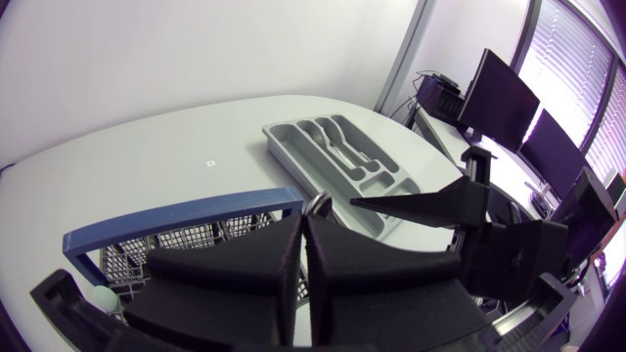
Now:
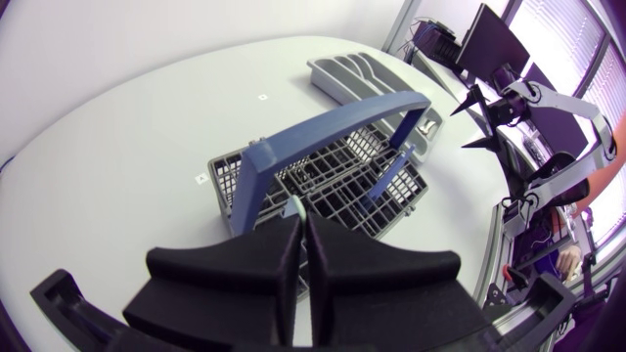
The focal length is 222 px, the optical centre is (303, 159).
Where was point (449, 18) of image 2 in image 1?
[455, 70]
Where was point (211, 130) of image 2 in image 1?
[152, 192]
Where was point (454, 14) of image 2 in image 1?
[460, 66]
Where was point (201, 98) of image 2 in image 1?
[156, 158]
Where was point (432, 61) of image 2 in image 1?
[434, 118]
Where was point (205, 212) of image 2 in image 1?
hidden
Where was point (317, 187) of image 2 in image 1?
hidden
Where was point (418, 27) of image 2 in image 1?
[421, 82]
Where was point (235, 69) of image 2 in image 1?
[197, 131]
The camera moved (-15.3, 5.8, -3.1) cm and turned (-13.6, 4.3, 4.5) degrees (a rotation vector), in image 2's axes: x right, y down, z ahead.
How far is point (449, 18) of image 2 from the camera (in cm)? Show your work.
In image 1: (455, 70)
Lens distortion: too large to triangulate
Depth by eye ~ 137.8 cm
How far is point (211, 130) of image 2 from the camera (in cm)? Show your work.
In image 1: (152, 192)
Lens distortion: too large to triangulate
Depth by eye ~ 37.5 cm
